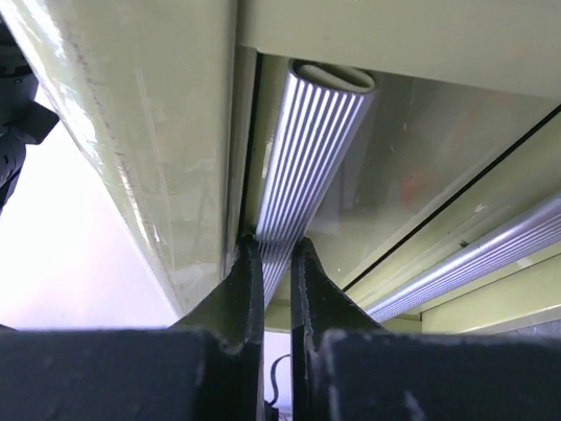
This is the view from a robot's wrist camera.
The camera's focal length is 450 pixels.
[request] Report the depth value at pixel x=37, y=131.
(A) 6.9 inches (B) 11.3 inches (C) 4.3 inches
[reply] B
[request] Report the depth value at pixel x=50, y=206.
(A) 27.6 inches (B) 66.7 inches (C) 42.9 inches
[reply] A
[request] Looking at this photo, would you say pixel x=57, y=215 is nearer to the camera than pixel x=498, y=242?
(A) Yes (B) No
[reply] B
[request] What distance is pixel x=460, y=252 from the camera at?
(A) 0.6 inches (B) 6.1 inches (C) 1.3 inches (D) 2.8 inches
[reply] B
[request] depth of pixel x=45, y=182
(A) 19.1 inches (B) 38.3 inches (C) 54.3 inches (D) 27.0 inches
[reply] D
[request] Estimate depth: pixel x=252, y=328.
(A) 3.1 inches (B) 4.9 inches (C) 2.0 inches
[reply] A
